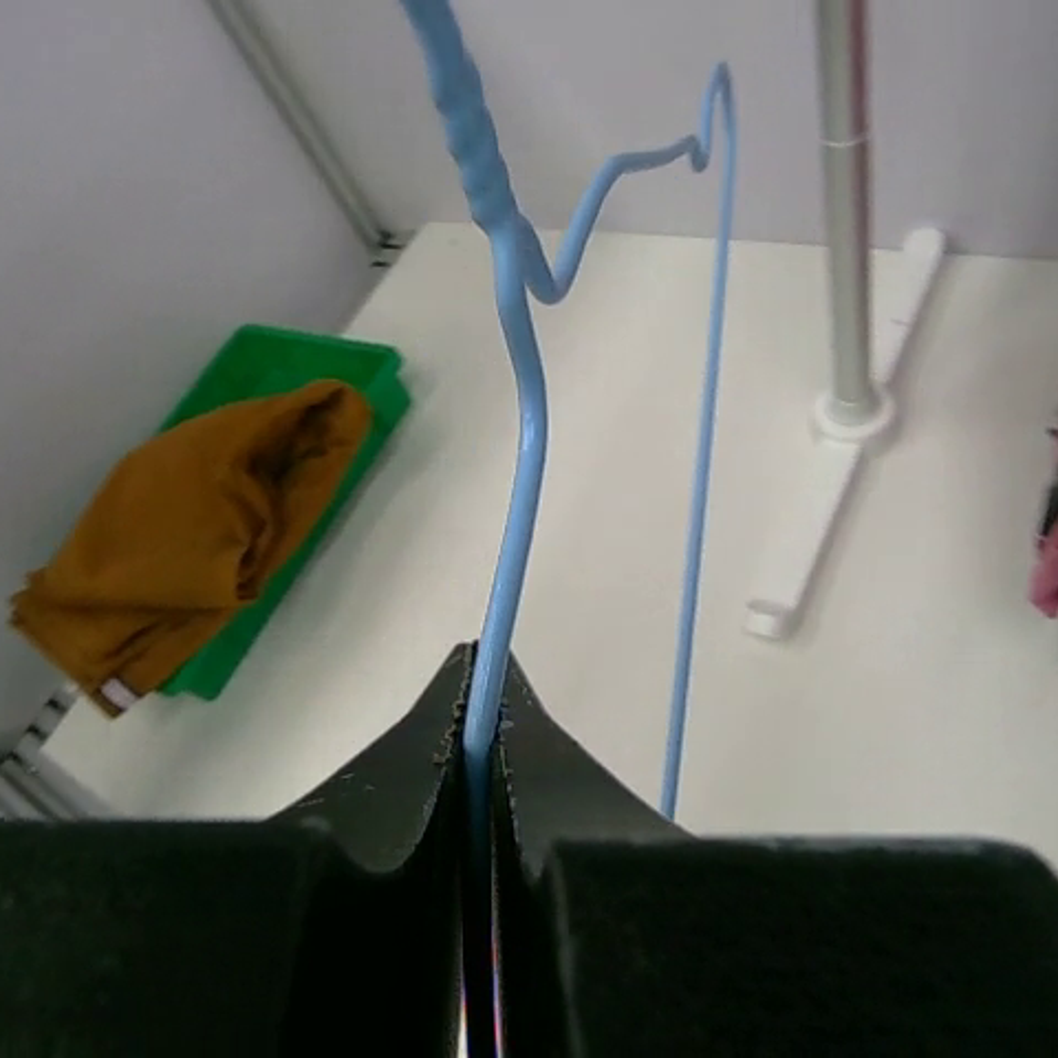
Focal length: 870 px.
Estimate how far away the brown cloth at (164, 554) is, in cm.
70.9
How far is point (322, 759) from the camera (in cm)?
66.7
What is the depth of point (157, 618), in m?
0.689
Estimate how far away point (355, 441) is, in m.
0.720
